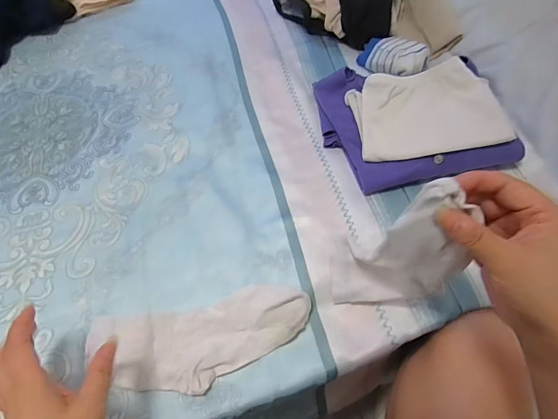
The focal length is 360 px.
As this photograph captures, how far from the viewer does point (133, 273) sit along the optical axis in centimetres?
42.3

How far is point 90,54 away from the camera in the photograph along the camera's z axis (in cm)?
63.1

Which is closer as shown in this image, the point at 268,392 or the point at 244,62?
the point at 268,392

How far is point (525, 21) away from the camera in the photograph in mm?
547

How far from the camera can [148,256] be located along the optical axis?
43.5cm

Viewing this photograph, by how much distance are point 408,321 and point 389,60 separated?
0.41 m

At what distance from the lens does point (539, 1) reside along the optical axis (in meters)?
0.55

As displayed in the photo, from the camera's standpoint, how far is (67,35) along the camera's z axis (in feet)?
2.17

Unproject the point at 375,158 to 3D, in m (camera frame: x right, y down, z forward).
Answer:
(0.128, -0.067, 0.477)

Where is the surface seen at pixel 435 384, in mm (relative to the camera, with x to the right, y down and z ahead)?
(173, 193, 400)

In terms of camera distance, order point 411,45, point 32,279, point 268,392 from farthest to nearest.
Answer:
point 411,45 → point 32,279 → point 268,392

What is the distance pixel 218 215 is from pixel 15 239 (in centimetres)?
24.9

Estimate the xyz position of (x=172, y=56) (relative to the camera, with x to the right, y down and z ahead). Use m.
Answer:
(-0.186, -0.266, 0.630)

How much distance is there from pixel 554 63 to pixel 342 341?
0.47m

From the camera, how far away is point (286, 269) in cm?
42.6

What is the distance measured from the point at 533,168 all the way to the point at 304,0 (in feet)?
1.56

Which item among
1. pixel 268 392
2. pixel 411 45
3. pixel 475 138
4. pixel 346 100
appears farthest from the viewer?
pixel 411 45

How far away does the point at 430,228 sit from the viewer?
0.888ft

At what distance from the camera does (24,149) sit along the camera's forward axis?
0.52 m

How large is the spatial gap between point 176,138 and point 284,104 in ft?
0.57

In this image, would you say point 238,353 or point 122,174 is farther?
point 122,174

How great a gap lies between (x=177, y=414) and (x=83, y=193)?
0.31m

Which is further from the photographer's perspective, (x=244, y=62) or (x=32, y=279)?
(x=244, y=62)
